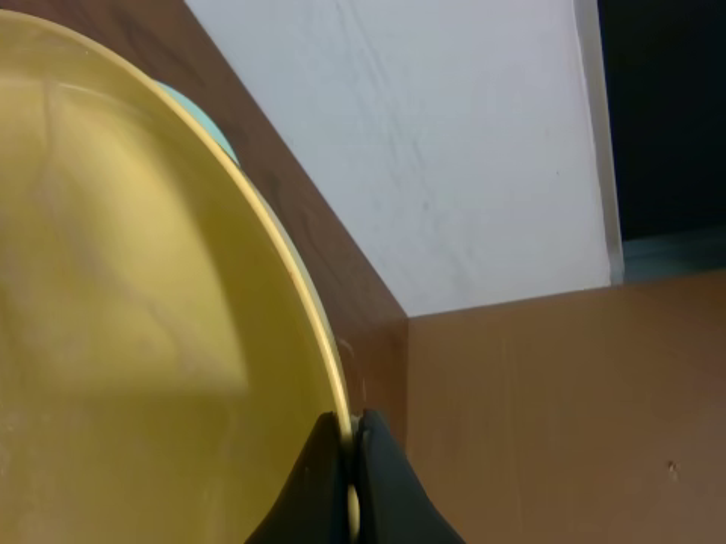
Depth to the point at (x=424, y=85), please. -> I'd estimate 56 centimeters.
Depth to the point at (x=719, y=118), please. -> I'd estimate 62 centimeters.
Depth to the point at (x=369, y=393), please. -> I'd estimate 72 centimeters.
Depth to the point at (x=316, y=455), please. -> I'd estimate 7 centimeters.
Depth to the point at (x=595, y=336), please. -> I'd estimate 80 centimeters.
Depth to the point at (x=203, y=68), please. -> I'd estimate 50 centimeters.
